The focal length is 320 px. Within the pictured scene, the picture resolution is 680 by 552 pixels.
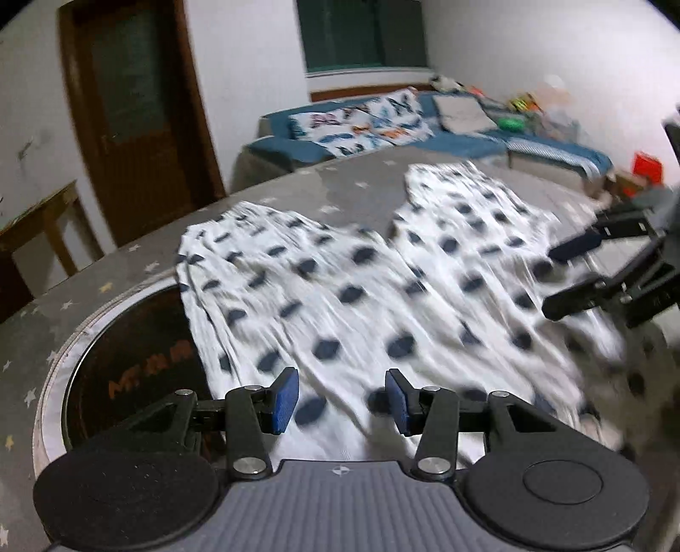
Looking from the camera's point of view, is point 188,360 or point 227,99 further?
point 227,99

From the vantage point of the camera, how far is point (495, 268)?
24.9cm

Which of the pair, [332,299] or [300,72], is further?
[300,72]

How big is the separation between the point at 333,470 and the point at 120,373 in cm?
25.4

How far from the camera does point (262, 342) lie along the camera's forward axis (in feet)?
0.75

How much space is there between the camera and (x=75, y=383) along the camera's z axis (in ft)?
0.71

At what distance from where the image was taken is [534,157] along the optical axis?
6.371 ft

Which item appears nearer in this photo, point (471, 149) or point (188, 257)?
point (188, 257)

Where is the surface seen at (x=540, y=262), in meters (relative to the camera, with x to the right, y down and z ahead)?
(0.176, -0.033, 0.239)

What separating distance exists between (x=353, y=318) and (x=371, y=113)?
228.1 centimetres

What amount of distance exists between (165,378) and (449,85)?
10.708 feet

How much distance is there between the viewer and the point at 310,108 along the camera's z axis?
1.91 m

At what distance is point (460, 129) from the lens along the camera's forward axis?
234.6 cm

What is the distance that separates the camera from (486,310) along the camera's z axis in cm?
21.5

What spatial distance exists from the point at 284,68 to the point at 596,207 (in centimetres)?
218.9

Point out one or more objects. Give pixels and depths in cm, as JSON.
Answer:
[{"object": "sofa", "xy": [453, 145], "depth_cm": 198.9}, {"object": "grey star-print tablecloth", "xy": [127, 263], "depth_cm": 39.2}, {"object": "polka-dot shorts", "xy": [361, 289], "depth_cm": 24.9}]

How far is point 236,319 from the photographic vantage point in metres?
0.26

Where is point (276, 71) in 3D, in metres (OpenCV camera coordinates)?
(-0.447, -1.578, 1.747)
